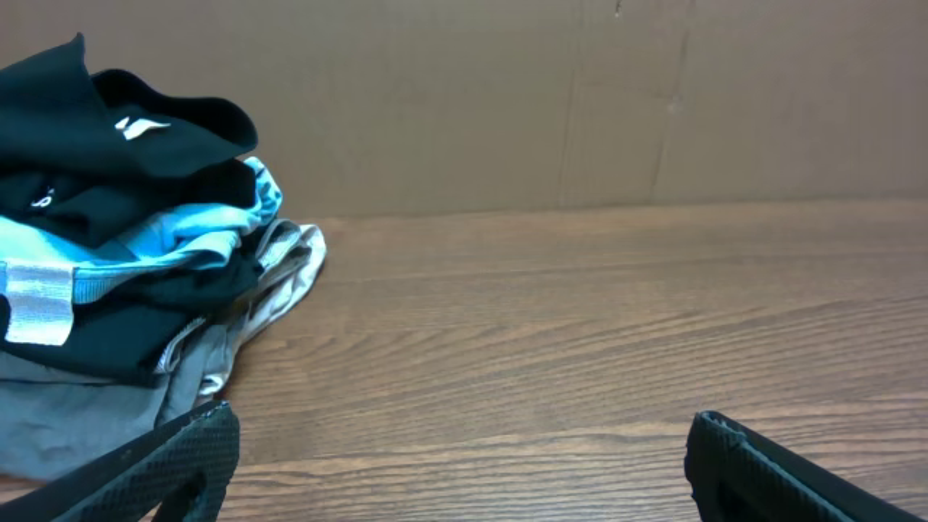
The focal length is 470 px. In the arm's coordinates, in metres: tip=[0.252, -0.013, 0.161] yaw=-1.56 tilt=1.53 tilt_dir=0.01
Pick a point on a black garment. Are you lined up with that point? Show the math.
Black garment: pixel (110, 180)
Going straight down, the gripper lands: below the picture
Gap right in the picture: about -0.197 m
Gap up in the picture: about 0.180 m
Picture right, in the arm's axes = (cos(yaw), sin(yaw)) = (cos(-1.56), sin(-1.56)) = (0.011, -1.000)
Picture up, in the arm's axes = (-sin(yaw), cos(yaw)) = (1.000, 0.011)
Move = gap right * picture right + gap up * picture up = -0.197 * (0.011, -1.000) + 0.180 * (1.000, 0.011) = (0.178, 0.199) m
New position = tip + move = (0.252, -0.013) + (0.178, 0.199) = (0.430, 0.186) m
Distance to move = sqrt(0.178^2 + 0.199^2) = 0.267 m
Lined up (within 0.02 m)? 0.267 >= 0.02, so no
